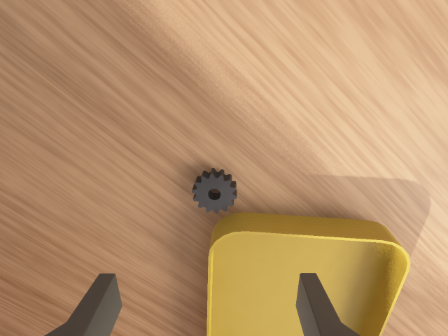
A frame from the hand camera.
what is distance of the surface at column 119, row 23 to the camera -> Depth: 18.2 centimetres.
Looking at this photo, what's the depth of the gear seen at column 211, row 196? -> 22.3 centimetres from the camera.
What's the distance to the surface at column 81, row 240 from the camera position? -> 26.1 centimetres, roughly.
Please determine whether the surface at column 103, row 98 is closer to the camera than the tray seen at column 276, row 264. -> yes
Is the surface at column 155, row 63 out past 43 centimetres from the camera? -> no
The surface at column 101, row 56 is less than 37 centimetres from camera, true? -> yes
